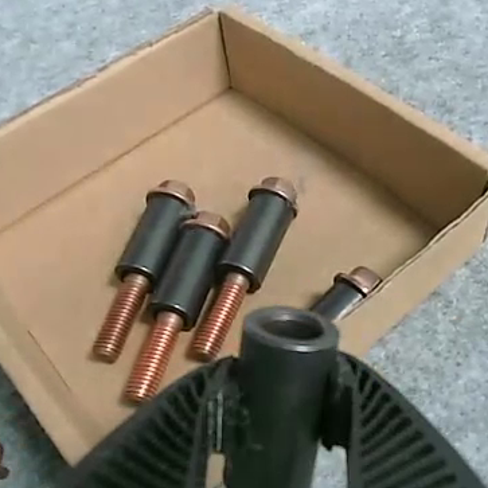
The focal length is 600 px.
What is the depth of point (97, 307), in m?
0.22
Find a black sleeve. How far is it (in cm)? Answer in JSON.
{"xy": [281, 403], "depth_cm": 11.5}
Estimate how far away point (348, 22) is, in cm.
32.0
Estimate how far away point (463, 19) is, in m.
0.31
